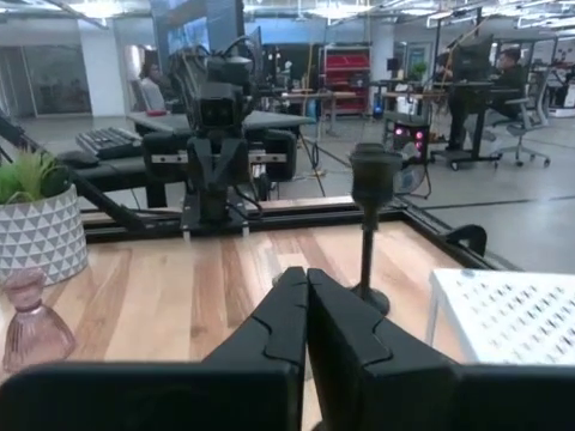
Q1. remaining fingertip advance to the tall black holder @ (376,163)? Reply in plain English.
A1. The tall black holder @ (376,163) lies ahead of the gripper tips, along the gripper axis, by 108mm.

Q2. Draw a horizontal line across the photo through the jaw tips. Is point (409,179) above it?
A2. Yes.

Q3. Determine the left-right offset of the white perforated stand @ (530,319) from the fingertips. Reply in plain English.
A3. With respect to the gripper tips, the lateral displacement of the white perforated stand is 145mm right.

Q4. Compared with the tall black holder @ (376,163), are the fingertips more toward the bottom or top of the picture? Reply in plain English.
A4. The fingertips are closer to the bottom edge than the tall black holder @ (376,163).

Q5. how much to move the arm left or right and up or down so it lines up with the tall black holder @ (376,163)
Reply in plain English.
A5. To aim the arm at the tall black holder @ (376,163), jog it 46mm right and 10mm up.

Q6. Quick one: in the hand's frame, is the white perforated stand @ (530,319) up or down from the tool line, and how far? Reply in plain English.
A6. In the end effector's frame, the vertical correction needed to align with the white perforated stand @ (530,319) is 82mm down.

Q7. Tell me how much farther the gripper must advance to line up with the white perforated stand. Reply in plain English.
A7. Only counting the approach direction, the white perforated stand is forward of the fingertip plane by 100mm.

